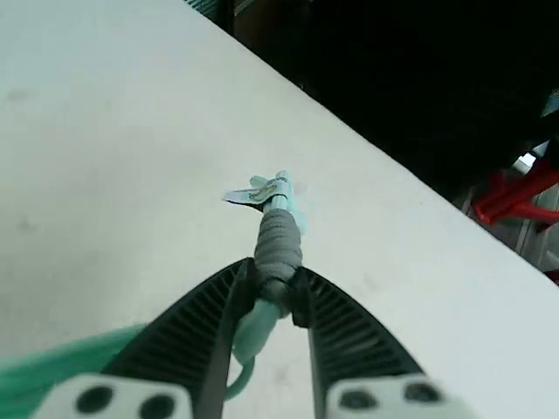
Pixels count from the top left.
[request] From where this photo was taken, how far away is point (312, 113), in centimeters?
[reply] 43.7 centimeters.
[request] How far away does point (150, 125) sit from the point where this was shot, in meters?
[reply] 0.376 meters.
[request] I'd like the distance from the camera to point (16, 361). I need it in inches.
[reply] 10.5 inches.
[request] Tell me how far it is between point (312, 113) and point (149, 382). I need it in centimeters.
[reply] 38.9 centimeters.
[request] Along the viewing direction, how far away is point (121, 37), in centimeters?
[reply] 40.7 centimeters.
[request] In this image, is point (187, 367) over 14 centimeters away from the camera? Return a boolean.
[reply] False
